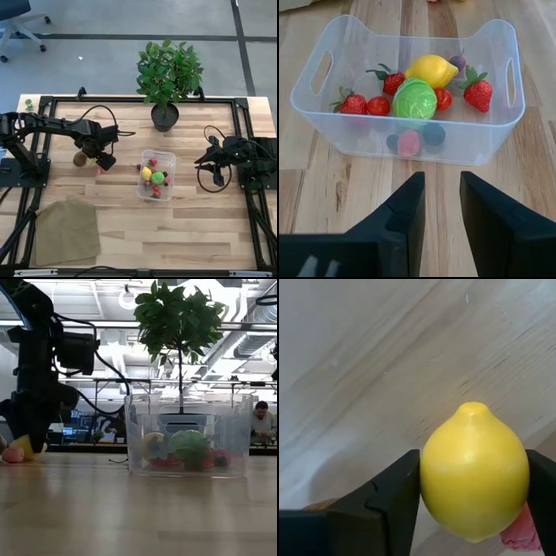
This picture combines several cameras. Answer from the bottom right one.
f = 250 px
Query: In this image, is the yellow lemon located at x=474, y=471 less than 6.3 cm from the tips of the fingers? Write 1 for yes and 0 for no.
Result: 1
